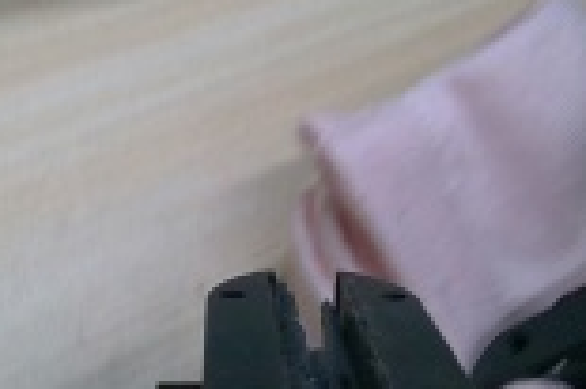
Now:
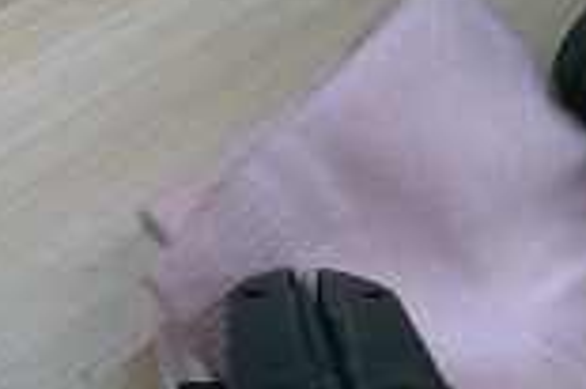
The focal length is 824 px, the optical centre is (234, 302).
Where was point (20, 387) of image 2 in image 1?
[144, 293]
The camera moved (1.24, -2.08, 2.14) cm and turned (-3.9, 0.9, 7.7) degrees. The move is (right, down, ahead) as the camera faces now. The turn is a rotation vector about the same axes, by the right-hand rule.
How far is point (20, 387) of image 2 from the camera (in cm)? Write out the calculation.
In image 1: (144, 293)
Lens distortion: small
Corrected for the turn = (144, 293) rotated by (3.9, -0.9, -7.7) degrees = (126, 250)
Shift in y = 250 - 387 = -137 px
Pixels from centre = 250 - 302 = -52 px
Depth = (focal length · move down - pixels from centre · move ahead) / shift = (824 · (-2.08) - (-52) · 2.14) / (-137) = (-1713.92 - (-111.28)) / (-137) = -1602.64 / (-137) = 11.7 cm
